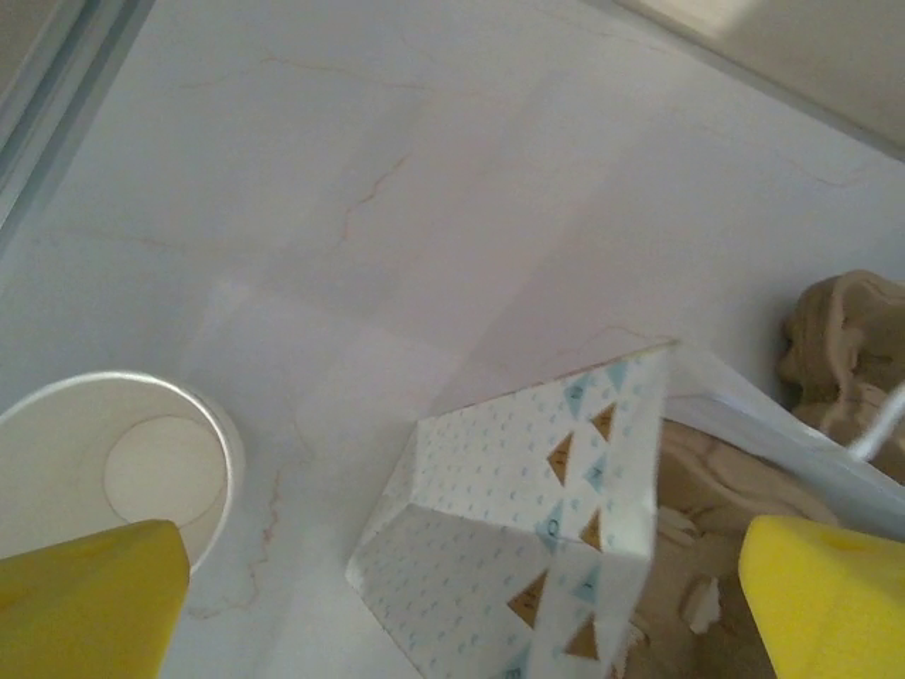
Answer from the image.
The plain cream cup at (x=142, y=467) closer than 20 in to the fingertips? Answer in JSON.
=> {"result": true}
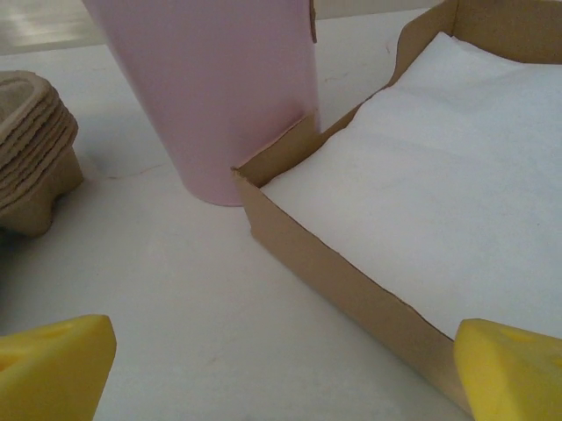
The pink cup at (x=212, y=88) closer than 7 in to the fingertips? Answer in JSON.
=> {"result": true}
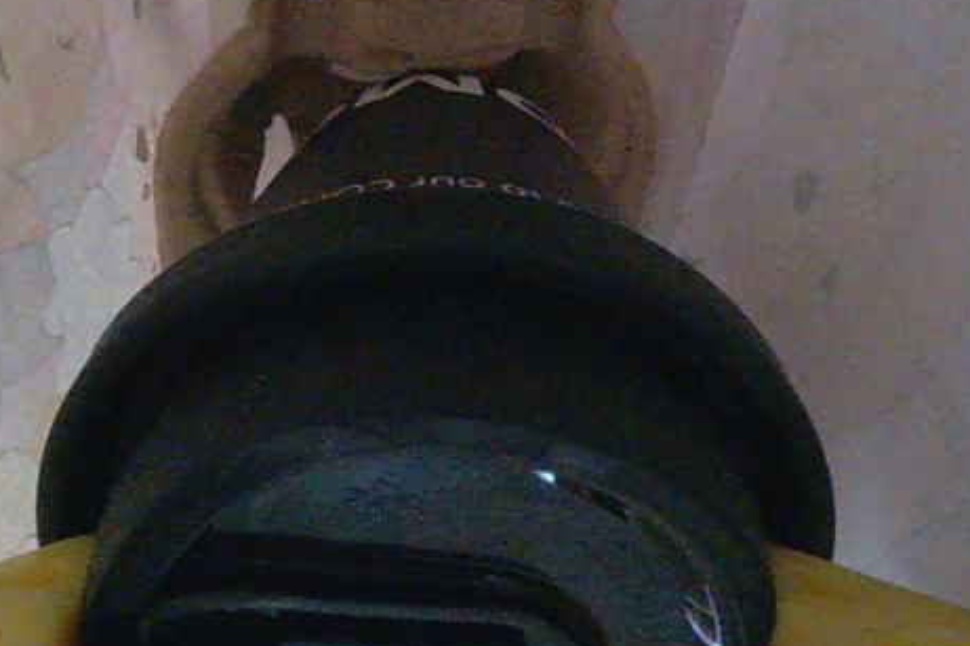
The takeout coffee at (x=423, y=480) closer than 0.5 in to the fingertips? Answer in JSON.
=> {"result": false}
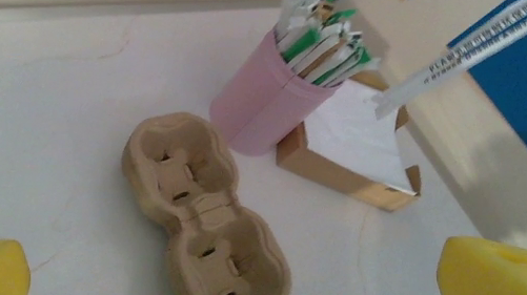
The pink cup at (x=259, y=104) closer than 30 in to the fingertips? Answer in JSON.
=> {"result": true}
